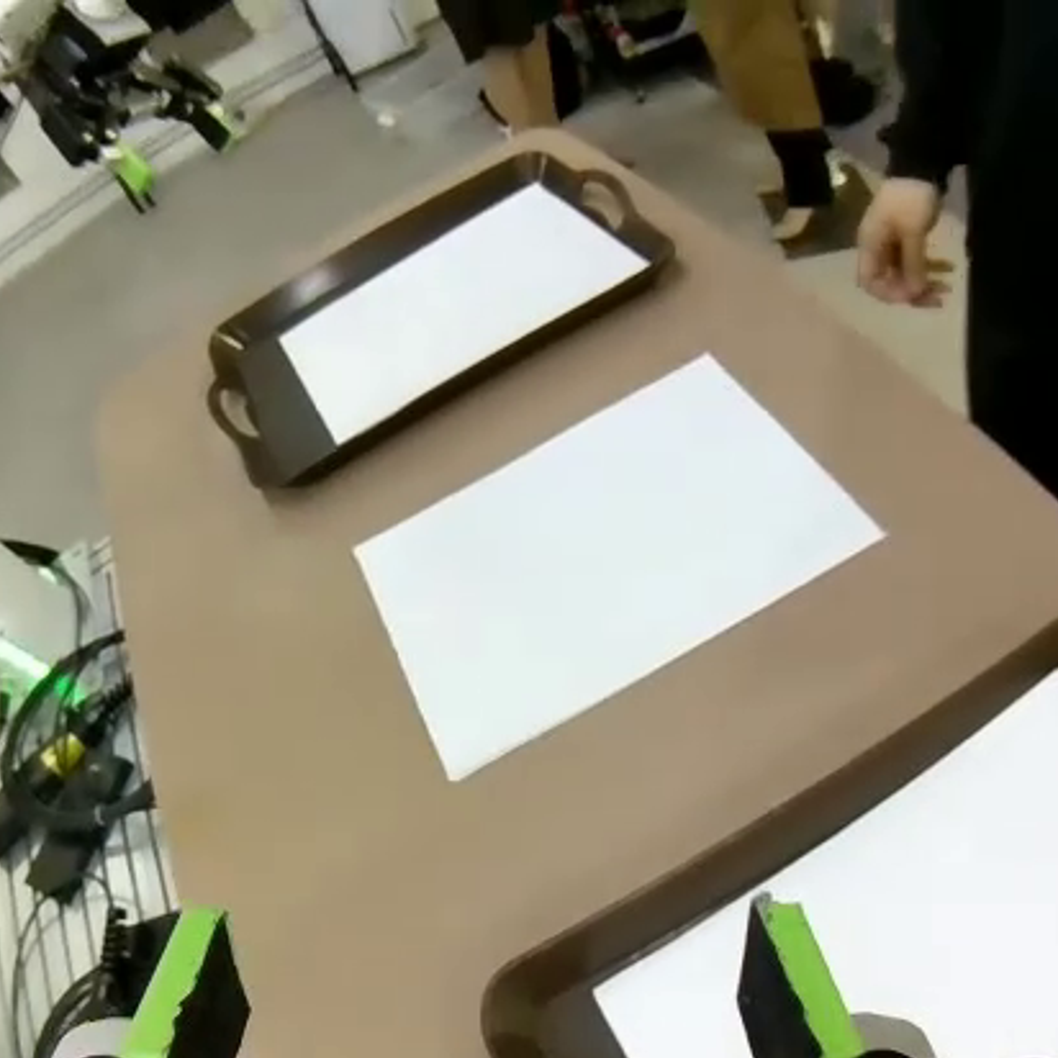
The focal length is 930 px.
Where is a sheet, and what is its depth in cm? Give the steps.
Position in the image: (671, 514)
Endpoints: (403, 666), (798, 447)
Size in pixels = √((798 − 403)² + (666 − 447)²) = 452 px
Real size ≈ 29.2 cm
Depth = focal length × real size / size in pixels = 930 × 29.2 / 452 = 60.1 cm
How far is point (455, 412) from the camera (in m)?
0.706
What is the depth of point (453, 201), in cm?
84.8
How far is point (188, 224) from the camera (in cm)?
368.5
